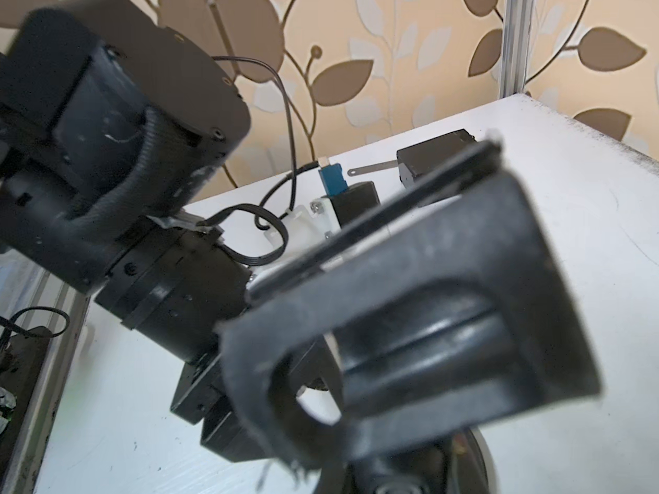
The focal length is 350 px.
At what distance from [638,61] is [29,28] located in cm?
57.7

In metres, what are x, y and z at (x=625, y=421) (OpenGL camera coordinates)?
(0.209, -0.116, -0.214)

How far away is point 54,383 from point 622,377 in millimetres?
503

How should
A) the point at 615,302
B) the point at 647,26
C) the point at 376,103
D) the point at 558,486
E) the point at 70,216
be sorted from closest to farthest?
1. the point at 70,216
2. the point at 558,486
3. the point at 615,302
4. the point at 647,26
5. the point at 376,103

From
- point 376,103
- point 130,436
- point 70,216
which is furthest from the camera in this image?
point 376,103

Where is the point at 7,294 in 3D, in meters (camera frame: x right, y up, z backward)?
(-0.375, -0.054, -0.496)

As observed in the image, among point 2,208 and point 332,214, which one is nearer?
point 2,208

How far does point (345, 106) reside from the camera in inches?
23.60

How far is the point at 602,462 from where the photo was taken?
0.20m

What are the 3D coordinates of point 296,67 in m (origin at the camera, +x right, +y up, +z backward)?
(-0.045, 0.255, -0.553)

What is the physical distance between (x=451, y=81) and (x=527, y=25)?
148 millimetres

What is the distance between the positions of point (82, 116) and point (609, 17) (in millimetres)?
585

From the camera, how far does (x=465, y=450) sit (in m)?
0.08

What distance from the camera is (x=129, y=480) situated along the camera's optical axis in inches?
11.57

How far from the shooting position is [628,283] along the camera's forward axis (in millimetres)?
283

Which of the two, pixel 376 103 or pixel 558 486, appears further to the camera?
pixel 376 103

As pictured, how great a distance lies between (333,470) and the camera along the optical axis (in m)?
0.08

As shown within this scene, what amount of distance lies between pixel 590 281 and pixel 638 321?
51 mm

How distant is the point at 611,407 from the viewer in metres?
0.22

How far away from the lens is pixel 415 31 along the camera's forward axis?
0.55 m

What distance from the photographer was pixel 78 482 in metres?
0.31

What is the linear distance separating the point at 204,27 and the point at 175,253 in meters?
0.42
